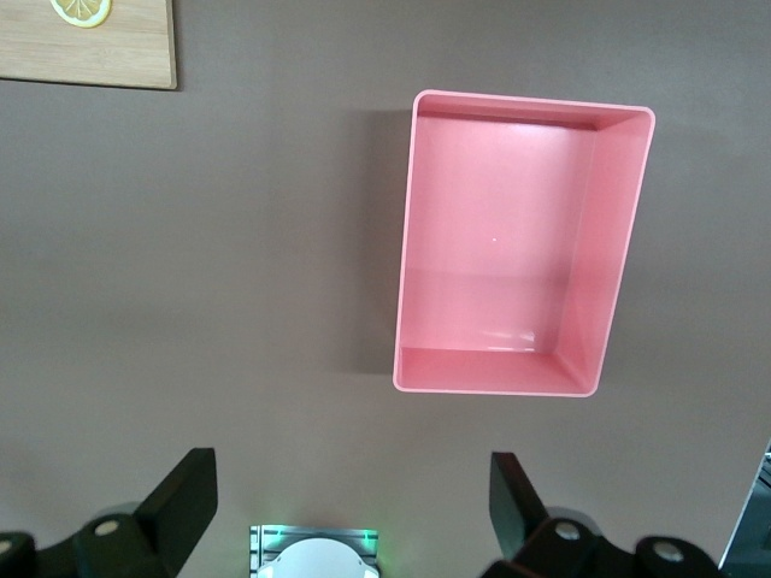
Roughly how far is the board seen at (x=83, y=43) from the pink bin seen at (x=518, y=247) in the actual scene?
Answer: Roughly 53.9 centimetres.
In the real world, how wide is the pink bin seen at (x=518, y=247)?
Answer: Looks like 25.5 centimetres.
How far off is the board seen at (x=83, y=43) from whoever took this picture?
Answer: Somewhere near 48.9 centimetres.
